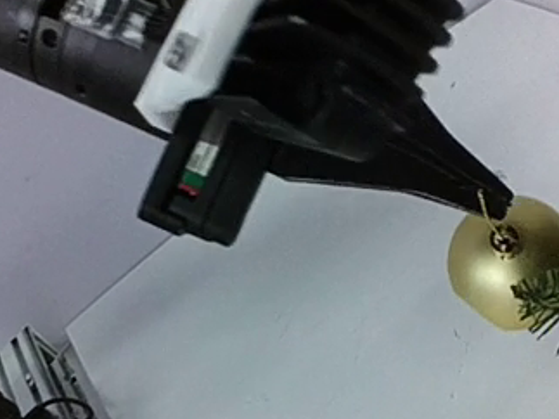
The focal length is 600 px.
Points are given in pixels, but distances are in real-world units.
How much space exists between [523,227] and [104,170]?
0.466m

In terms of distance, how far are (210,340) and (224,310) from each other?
0.032m

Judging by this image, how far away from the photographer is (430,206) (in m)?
0.545

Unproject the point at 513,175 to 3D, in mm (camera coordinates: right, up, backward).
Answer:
(219, 35, -532)

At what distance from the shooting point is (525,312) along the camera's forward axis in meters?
0.196

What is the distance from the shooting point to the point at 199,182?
15.7 centimetres

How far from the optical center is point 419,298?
48.0cm

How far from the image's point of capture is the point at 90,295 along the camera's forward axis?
63.5 cm

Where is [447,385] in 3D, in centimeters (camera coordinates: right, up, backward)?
(12.5, -13.0, -41.8)

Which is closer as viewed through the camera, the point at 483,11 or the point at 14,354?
the point at 14,354

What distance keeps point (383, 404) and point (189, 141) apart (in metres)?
0.333

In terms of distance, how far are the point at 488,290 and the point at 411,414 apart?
9.59 inches

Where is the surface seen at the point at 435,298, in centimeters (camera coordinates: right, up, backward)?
(12.8, -7.3, -47.5)

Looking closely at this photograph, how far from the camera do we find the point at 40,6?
6.49 inches

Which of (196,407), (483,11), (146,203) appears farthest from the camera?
(483,11)

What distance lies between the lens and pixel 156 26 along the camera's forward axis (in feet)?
0.528

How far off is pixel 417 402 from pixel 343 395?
0.198 ft

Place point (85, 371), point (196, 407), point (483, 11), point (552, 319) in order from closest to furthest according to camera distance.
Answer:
1. point (552, 319)
2. point (196, 407)
3. point (85, 371)
4. point (483, 11)

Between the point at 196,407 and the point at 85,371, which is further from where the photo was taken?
the point at 85,371

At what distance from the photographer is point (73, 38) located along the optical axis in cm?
16.6

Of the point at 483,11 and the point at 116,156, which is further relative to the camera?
the point at 483,11

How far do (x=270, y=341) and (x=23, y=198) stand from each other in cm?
27.7

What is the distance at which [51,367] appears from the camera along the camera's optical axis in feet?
1.906
